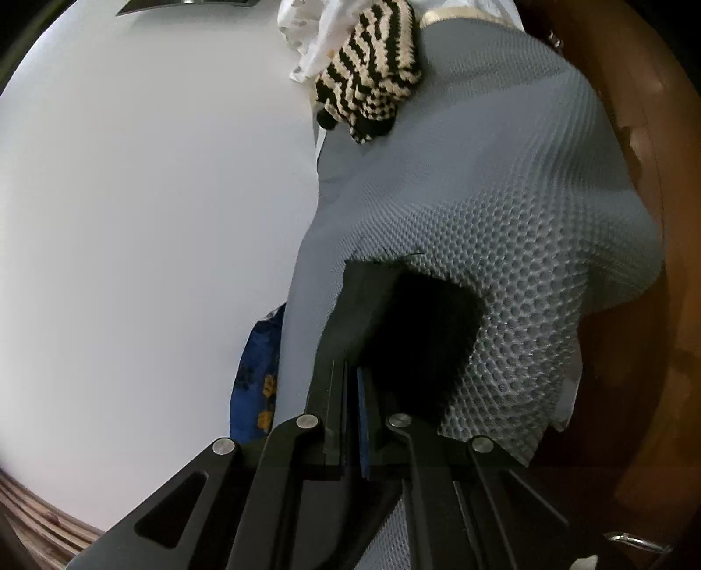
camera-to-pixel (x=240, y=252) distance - 63.3 cm
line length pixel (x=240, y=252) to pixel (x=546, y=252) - 65.3 cm
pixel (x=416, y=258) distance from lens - 18.7 cm
